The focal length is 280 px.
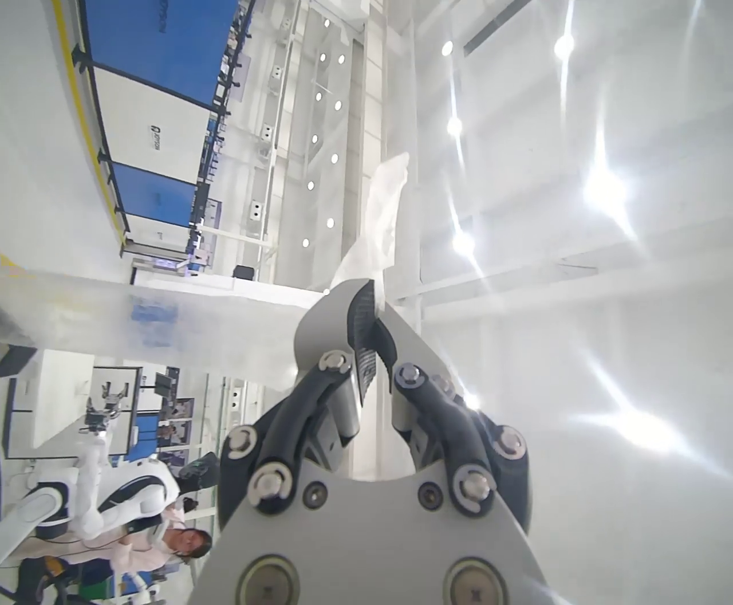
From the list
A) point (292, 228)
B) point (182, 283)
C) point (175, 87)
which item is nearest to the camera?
point (175, 87)

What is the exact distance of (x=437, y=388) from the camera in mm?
85

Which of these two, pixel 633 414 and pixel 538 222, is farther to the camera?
pixel 538 222

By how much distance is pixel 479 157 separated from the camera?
456.0 cm

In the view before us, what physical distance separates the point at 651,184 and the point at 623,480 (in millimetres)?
3421

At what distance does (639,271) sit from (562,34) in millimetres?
3460

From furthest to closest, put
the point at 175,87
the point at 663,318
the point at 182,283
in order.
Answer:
the point at 182,283
the point at 663,318
the point at 175,87

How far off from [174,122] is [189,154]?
0.43 metres

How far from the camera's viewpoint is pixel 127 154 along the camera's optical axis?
2.74 m

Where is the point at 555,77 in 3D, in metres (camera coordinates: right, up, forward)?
(2.542, 3.181, 3.591)

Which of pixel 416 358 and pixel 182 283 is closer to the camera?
pixel 416 358

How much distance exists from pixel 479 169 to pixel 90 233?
5516mm

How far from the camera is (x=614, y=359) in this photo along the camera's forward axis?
3.10 metres

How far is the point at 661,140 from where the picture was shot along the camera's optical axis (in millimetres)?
2762

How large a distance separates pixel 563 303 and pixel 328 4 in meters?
7.89

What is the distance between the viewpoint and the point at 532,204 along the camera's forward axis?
154.81 inches

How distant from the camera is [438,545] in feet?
0.17

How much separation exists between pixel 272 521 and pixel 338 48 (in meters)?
8.76

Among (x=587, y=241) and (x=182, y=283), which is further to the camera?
(x=182, y=283)

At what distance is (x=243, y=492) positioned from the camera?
0.06 metres

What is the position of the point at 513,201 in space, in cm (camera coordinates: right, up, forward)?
(213.0, 155.0, 414.7)

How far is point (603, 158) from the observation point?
3.24 meters

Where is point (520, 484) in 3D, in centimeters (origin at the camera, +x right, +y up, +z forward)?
(3.5, -4.3, 6.3)
